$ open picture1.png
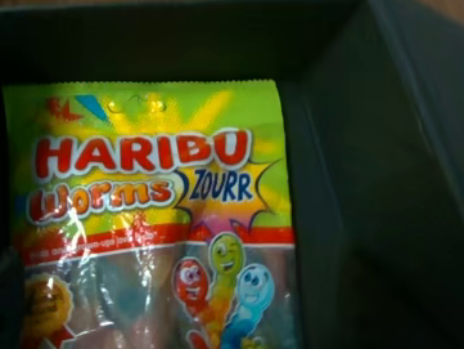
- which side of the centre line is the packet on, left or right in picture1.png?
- Left.
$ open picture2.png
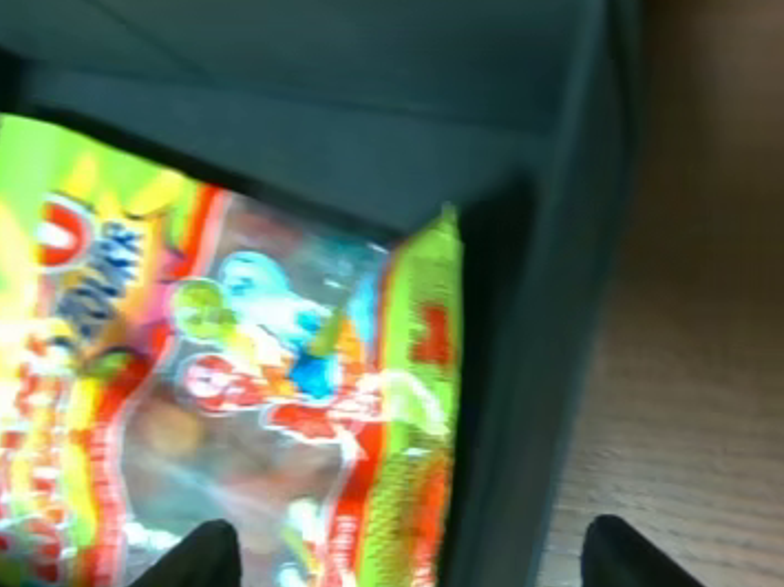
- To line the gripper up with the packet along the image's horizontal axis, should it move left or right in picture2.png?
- Left.
